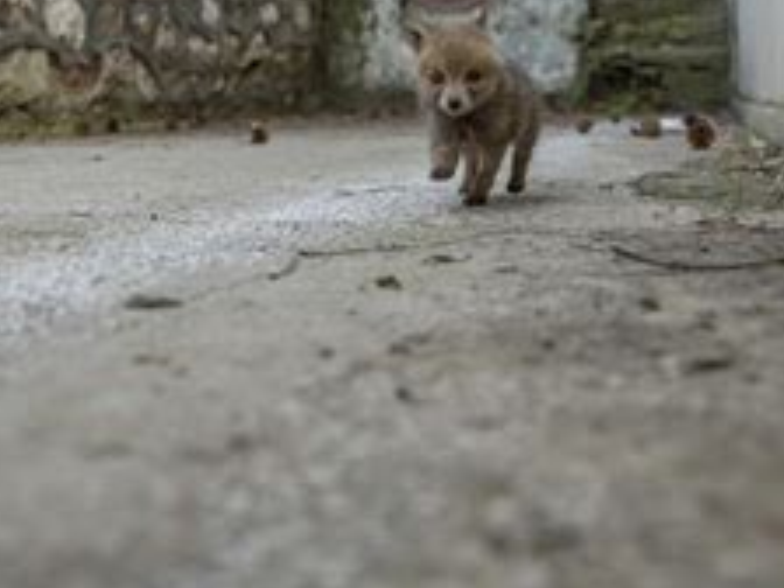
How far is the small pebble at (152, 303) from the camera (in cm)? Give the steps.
Edge pixels: (123, 302), (182, 302)
Real size ≈ 7.5 cm
Apparent size = 182 - 123 = 59 px
Focal length ≈ 1130 px
Depth = focal length * real size / apparent size = 1130 * 7.5 / 59 = 143.6 cm
